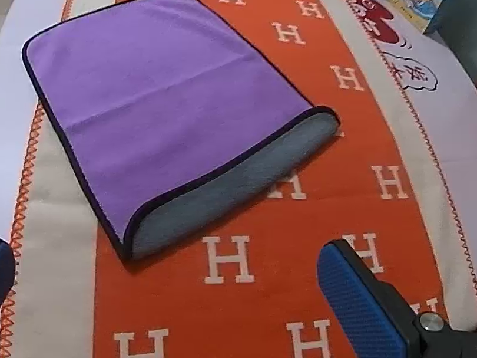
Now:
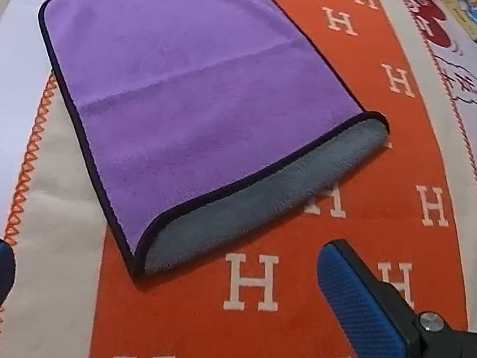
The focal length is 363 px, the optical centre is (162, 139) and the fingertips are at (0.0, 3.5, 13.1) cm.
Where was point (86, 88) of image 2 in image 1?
[69, 113]
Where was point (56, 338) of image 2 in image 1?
[60, 324]
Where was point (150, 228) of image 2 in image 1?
[132, 220]
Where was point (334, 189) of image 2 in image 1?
[292, 176]
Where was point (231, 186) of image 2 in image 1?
[198, 180]
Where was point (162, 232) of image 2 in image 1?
[143, 222]
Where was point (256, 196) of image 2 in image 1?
[222, 186]
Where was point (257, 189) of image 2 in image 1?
[221, 180]
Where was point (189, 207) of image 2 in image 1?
[164, 199]
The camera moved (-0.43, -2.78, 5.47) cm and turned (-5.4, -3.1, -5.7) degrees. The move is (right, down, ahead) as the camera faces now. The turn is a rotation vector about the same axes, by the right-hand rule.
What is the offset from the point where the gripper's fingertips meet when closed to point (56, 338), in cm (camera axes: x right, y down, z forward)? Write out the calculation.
Match in image 1: (60, 324)
Lens distortion: too large to triangulate
Depth by eye: about 23.1 cm
Right of the camera: about -7.8 cm
Down from the camera: about 14.7 cm
Offset = (right, down, depth) - fingertips = (-7.8, 14.7, 23.1) - (0.0, 3.5, 13.1) = (-7.8, 11.2, 10.0) cm
Between the fingers? no
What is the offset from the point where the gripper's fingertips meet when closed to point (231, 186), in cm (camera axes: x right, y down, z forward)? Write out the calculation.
Match in image 1: (198, 180)
Lens distortion: small
Corrected for the turn = (198, 180) rotated by (5.4, 3.1, 5.7) degrees = (215, 150)
Parallax in y = 150 - 186 = -36 px
Pixels from centre = 150 - 139 = 11 px
Depth = (focal length * move down - pixels from centre * move ahead) / parallax = (363 * (-2.78) - 11 * 5.47) / (-36) = (-1009.14 - 60.17) / (-36) = -1069.31 / (-36) = 29.7 cm
Right of the camera: about 5.8 cm
Down from the camera: about 3.9 cm
Offset = (right, down, depth) - fingertips = (5.8, 3.9, 29.7) - (0.0, 3.5, 13.1) = (5.8, 0.4, 16.6) cm
Between the fingers? no
